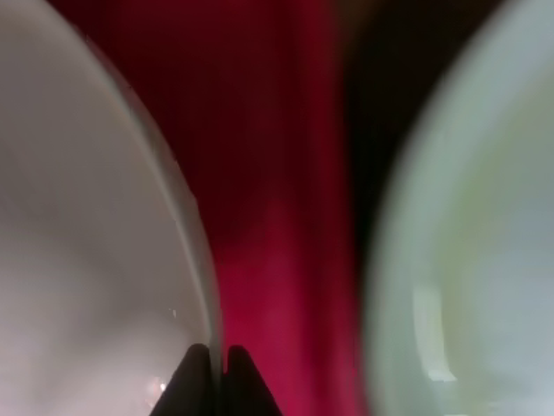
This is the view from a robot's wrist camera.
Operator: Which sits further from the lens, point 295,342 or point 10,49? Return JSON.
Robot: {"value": "point 295,342"}
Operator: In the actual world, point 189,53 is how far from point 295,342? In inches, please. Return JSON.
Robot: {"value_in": 3.3}
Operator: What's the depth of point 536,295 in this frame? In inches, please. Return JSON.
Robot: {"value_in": 4.4}
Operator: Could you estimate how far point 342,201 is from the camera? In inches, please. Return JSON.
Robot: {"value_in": 4.6}
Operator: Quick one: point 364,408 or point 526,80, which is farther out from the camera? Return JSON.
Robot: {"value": "point 364,408"}
